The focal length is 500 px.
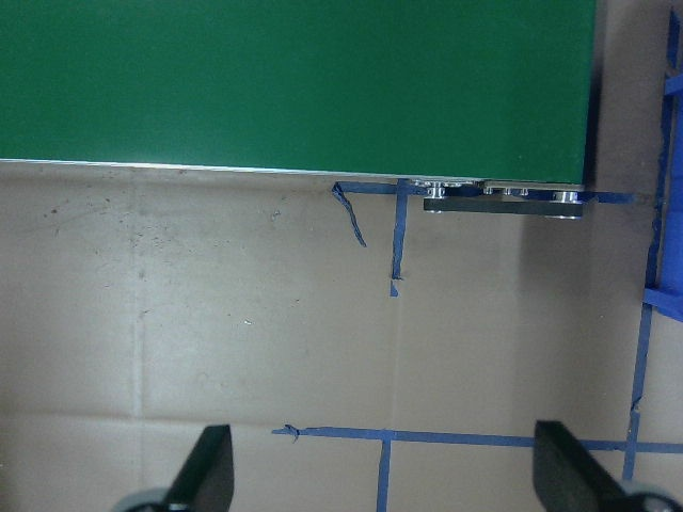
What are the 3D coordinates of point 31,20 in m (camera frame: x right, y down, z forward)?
(-0.247, -0.186, 0.390)

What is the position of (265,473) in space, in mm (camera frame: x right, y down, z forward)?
(-78, 217, 495)

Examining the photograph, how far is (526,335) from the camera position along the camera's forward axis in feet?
1.558

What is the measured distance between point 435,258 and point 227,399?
0.245 meters

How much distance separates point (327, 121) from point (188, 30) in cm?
12.9

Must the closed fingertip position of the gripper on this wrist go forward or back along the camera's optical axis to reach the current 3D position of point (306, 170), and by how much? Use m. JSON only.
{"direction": "forward", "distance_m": 0.234}

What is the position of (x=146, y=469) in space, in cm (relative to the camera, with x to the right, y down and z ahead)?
(-19.8, 21.5, 49.8)

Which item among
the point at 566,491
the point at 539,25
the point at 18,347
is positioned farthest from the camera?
the point at 18,347

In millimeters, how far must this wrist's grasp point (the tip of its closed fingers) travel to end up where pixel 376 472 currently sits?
368

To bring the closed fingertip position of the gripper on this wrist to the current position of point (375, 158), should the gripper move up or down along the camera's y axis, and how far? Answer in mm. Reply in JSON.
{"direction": "up", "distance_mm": 135}

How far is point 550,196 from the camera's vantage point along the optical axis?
39.9 cm

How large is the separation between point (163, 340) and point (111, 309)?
0.059m

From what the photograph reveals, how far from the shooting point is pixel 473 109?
388 mm

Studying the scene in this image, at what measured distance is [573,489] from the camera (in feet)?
0.393

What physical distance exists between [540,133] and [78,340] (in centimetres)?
46.1

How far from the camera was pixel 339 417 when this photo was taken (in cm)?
48.8

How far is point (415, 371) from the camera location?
48.1 cm

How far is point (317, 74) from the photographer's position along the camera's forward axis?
38.9cm

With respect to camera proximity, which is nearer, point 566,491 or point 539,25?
point 566,491

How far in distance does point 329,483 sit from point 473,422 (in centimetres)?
15.5

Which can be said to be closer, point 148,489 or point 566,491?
point 566,491

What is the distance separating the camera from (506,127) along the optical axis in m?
0.389

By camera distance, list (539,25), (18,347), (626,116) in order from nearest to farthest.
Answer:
(539,25) < (626,116) < (18,347)

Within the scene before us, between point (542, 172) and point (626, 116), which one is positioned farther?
point (626, 116)

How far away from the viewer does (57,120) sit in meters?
0.395

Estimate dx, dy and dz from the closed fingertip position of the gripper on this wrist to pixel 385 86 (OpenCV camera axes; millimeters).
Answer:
(21, -190, 228)

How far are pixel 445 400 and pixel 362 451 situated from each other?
9.7 cm
